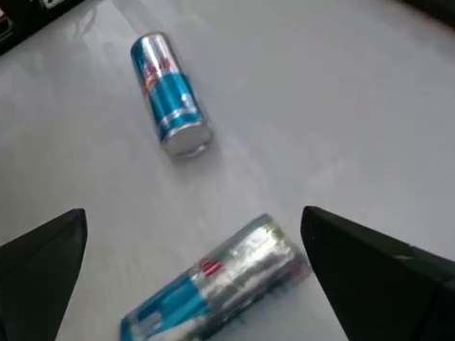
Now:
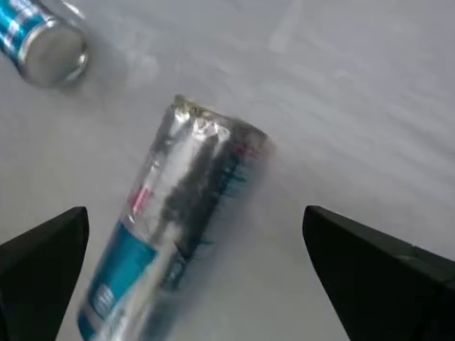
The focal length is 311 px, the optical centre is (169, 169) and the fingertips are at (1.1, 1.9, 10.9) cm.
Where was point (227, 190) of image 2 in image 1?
[272, 291]
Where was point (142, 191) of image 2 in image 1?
[216, 264]
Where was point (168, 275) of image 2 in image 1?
[206, 329]
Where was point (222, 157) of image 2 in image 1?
[281, 269]
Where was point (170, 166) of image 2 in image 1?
[245, 259]
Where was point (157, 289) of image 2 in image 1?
[193, 336]
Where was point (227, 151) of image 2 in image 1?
[286, 267]
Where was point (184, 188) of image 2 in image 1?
[247, 276]
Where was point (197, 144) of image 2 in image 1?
[270, 254]
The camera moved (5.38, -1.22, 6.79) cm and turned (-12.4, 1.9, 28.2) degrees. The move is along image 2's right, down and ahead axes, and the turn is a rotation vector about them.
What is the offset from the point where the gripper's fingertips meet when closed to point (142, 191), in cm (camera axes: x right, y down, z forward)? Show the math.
Match in image 1: (216, 264)
Lens distortion: small
With the camera's turn undone = (216, 264) rotated by (12.4, -1.9, -28.2) degrees = (226, 167)
Shift in x = 226 − 142 = 84 px
Pixels from centre = 226 − 169 = 57 px
Depth = (focal length × move right − pixels from centre × move ahead) / shift = (311 × 5.38 − 57 × 6.79) / 84 = (1673.18 − 387.03) / 84 = 1286.15 / 84 = 15.3 cm
Right of the camera = (x − centre x) × depth / focal length = (142 − 169) × 15.3 / 311 = -1.3 cm
Down from the camera = (y − centre y) × depth / focal length = (191 − 169) × 15.3 / 311 = 1.1 cm
Offset = (right, down, depth) − fingertips = (-1.3, 1.1, 15.3) − (1.1, 1.9, 10.9) = (-2.4, -0.8, 4.4) cm
Between the fingers? no
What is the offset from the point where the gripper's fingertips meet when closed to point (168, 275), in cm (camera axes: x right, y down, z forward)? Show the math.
Match in image 1: (206, 329)
Lens distortion: small
With the camera's turn undone = (206, 329) rotated by (12.4, -1.9, -28.2) degrees = (244, 223)
Shift in x = 244 − 168 = 76 px
Pixels from centre = 244 − 169 = 75 px
Depth = (focal length × move right − pixels from centre × move ahead) / shift = (311 × 5.38 − 75 × 6.79) / 76 = (1673.18 − 509.25) / 76 = 1163.93 / 76 = 15.3 cm
Right of the camera = (x − centre x) × depth / focal length = (168 − 169) × 15.3 / 311 = 0.0 cm
Down from the camera = (y − centre y) × depth / focal length = (275 − 169) × 15.3 / 311 = 5.2 cm
Offset = (right, down, depth) − fingertips = (0.0, 5.2, 15.3) − (1.1, 1.9, 10.9) = (-1.1, 3.3, 4.4) cm
Between the fingers? no
